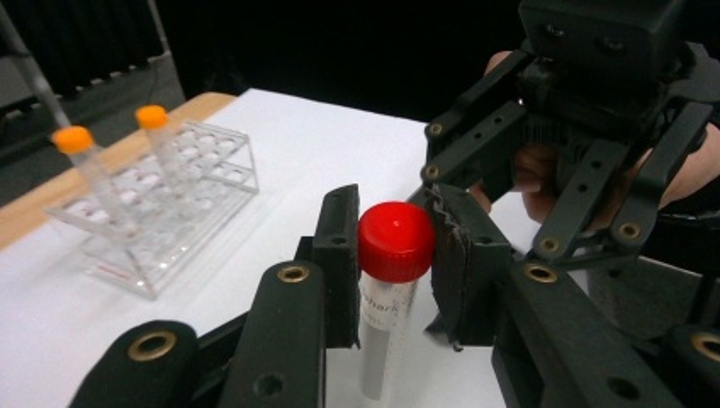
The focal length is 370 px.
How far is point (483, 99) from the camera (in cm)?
16.6
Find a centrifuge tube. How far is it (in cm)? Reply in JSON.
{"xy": [396, 235], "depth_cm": 8.8}
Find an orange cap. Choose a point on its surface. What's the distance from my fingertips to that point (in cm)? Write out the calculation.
Where the fingertips would meet: at (391, 229), depth ≈ 11.4 cm
Orange cap: at (73, 140), depth ≈ 26.2 cm
Ahead = object depth - fingertip depth = 26.2 - 11.4 = 14.8 cm
Right of the fingertips ≈ -21.5 cm
Down from the fingertips ≈ -5.4 cm
Total distance = √(ahead² + right² + down²) = √(14.8² + (-21.5)² + (-5.4)²) = 26.7 cm
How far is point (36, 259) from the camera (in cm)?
33.2
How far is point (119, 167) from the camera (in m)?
0.321
